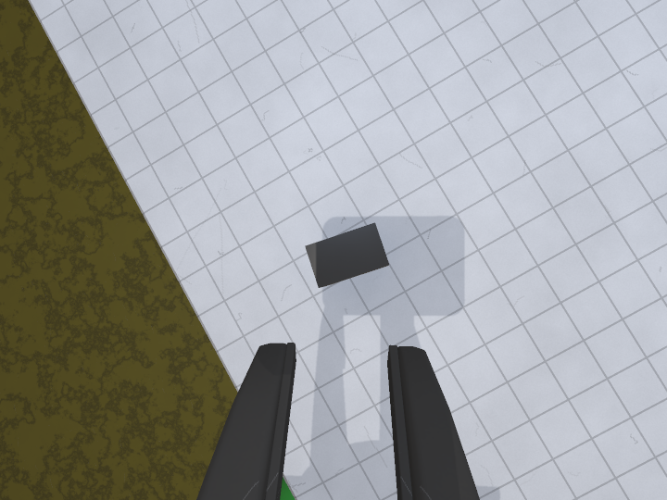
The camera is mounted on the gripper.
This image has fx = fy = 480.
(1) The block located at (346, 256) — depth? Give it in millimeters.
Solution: roughly 254 mm
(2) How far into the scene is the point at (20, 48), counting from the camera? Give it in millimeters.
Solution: roughly 1325 mm
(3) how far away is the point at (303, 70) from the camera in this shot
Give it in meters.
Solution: roughly 0.298 m
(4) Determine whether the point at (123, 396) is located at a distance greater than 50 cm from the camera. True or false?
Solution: true
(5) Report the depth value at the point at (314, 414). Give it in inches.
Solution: roughly 11.3 in
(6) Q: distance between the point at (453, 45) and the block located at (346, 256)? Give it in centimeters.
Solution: roughly 14.6 cm
